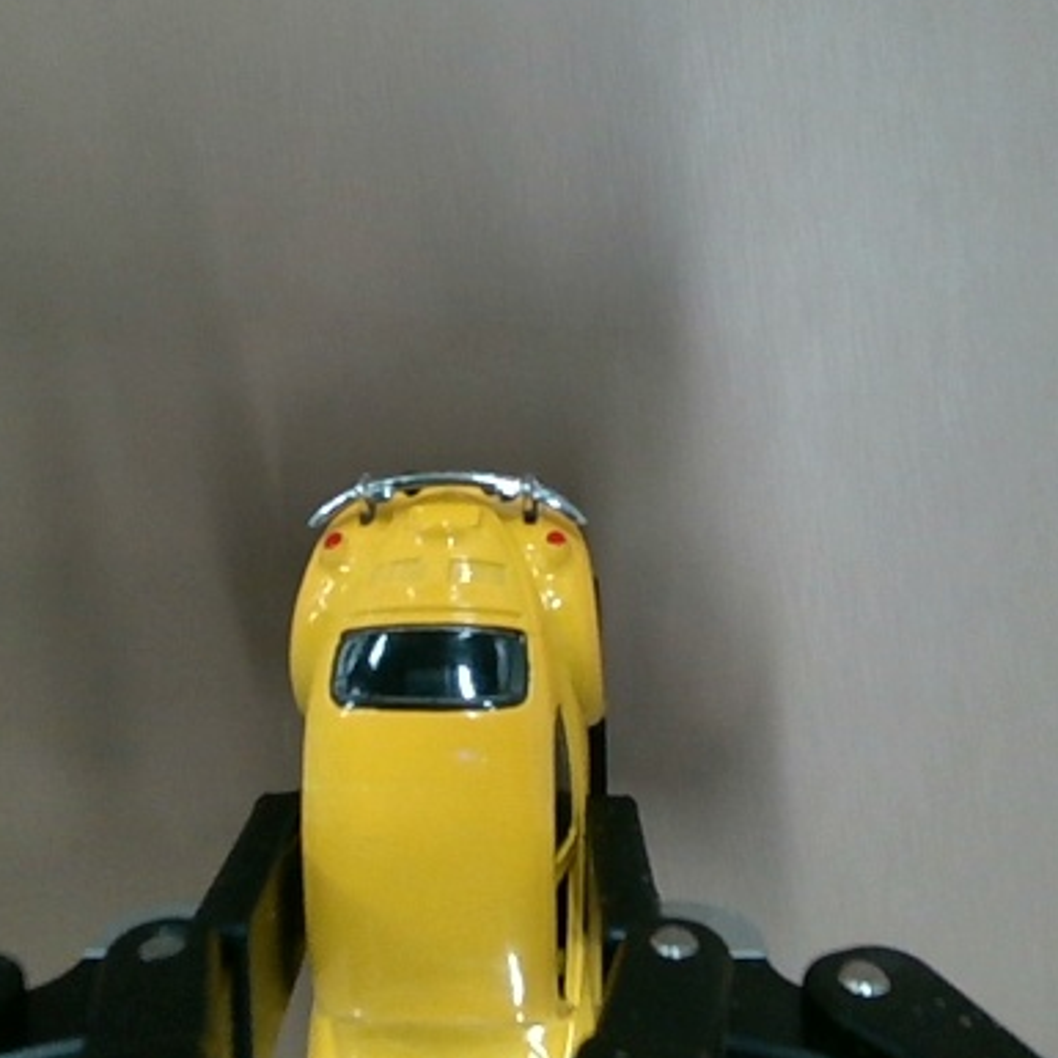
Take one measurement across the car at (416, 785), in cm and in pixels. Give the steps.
True size: about 3.9 cm
Opposite edges: (303, 785), (589, 785)
Size in the image = 589 - 303 = 286 px
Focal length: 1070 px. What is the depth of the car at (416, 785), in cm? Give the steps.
Distance = focal length * true size / size in the image = 1070 * 3.9 / 286 = 14.6 cm
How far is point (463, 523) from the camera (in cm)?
15.0
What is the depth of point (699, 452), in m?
0.17
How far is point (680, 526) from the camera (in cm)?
17.1
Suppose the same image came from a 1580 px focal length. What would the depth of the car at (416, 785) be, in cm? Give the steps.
Distance = focal length * true size / size in the image = 1580 * 3.9 / 286 = 21.5 cm
